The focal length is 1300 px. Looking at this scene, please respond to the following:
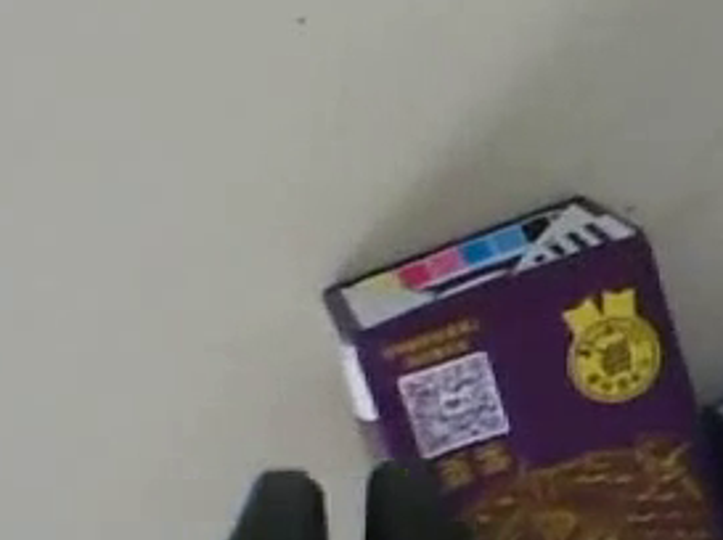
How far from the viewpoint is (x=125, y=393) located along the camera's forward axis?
22.1cm

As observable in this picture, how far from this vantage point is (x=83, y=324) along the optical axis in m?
0.22

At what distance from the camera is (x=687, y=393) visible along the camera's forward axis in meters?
0.20

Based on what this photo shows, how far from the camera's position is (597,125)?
221mm

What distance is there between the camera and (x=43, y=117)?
211 mm

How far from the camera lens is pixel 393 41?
8.44 inches

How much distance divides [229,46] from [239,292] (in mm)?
41

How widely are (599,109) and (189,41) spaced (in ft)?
0.23

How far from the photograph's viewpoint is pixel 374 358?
7.60 inches

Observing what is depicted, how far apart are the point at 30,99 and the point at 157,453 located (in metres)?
0.06

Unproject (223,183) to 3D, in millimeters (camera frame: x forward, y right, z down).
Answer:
(216, -23, -14)

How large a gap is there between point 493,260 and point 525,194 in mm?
22

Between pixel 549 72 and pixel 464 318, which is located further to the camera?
pixel 549 72

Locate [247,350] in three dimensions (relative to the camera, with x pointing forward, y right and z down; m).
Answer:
(0.222, -0.019, 0.014)

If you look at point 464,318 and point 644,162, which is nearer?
point 464,318

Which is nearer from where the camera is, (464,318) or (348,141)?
(464,318)

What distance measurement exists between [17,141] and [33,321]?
0.098 feet

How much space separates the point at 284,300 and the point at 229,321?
0.033 ft

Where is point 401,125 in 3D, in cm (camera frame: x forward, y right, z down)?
(21.7, 0.7, -2.4)

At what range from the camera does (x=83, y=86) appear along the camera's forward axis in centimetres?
21.0

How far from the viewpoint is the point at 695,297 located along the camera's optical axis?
0.749ft
